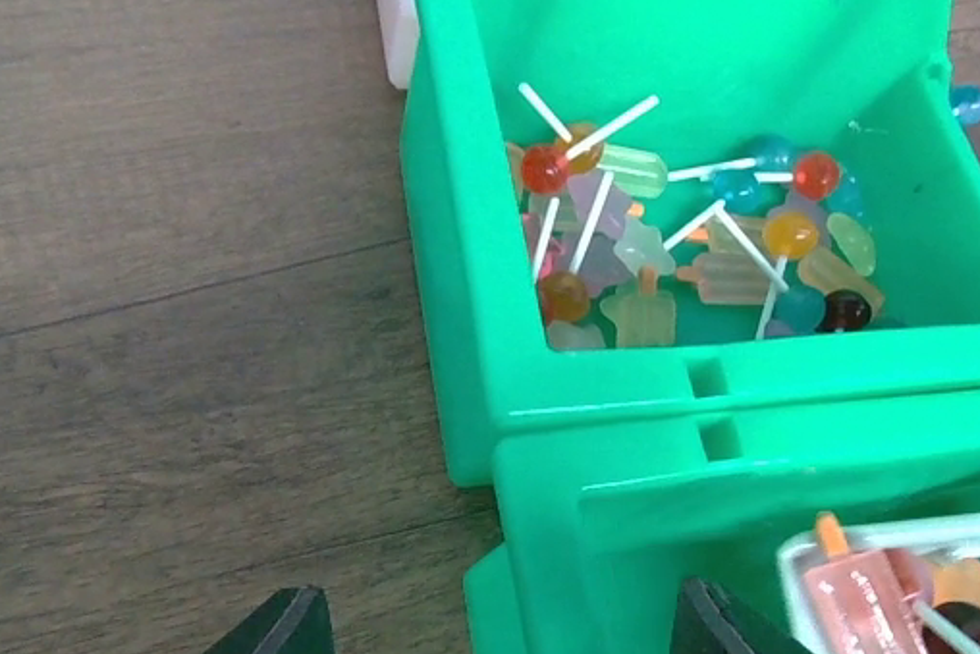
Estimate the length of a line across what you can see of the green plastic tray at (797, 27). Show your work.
Actual size ≈ 16.0 cm
Opposite edges: (406, 190), (945, 93)
Apparent size = √((945 - 406)² + (190 - 93)²) = 548 px
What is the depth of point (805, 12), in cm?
19.3
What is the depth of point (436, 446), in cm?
18.7
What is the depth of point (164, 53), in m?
0.21
